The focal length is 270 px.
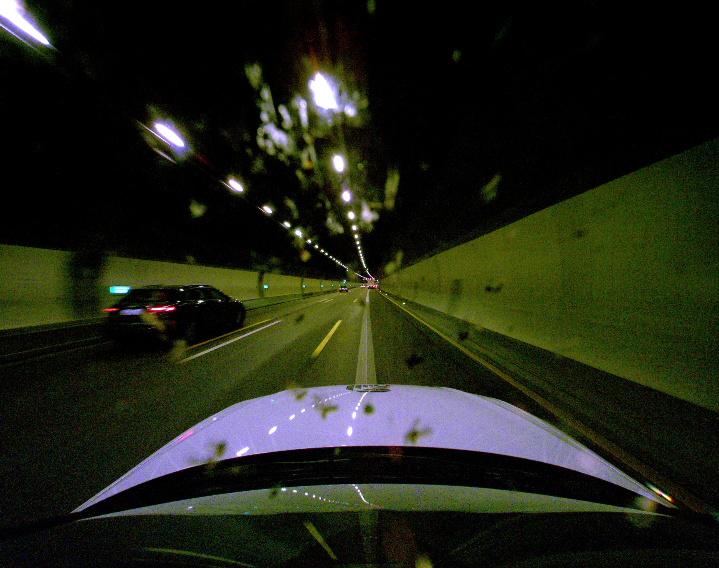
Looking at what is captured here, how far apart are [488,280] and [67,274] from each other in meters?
17.0

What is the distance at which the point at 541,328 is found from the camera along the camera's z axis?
5.91m

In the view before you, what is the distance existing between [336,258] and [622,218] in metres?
57.5

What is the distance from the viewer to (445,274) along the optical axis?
537 inches

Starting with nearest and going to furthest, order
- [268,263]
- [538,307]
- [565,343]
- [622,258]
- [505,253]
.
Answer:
[622,258] → [565,343] → [538,307] → [505,253] → [268,263]

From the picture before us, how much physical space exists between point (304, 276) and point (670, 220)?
169 ft

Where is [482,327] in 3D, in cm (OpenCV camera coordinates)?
(367, 139, 839)

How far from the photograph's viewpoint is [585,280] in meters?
4.95

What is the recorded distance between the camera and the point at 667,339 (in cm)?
348

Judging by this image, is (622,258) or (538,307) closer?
(622,258)

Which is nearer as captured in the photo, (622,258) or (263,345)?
(622,258)

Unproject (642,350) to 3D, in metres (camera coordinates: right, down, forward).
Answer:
(3.88, 0.93, 3.76)

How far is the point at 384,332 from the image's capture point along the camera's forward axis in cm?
855

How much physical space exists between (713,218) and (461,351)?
4094mm

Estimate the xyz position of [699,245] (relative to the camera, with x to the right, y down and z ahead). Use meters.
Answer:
(4.04, -0.44, 3.24)

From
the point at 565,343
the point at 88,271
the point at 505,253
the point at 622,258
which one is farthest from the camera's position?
the point at 88,271

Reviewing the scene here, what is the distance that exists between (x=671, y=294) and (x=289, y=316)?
12.4 m

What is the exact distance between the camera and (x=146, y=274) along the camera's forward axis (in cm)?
1558

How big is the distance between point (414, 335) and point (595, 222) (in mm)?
4957

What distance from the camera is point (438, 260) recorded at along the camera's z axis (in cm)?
1479

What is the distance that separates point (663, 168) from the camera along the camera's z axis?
348cm

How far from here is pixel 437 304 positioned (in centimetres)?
1458

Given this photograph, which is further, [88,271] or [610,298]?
[88,271]
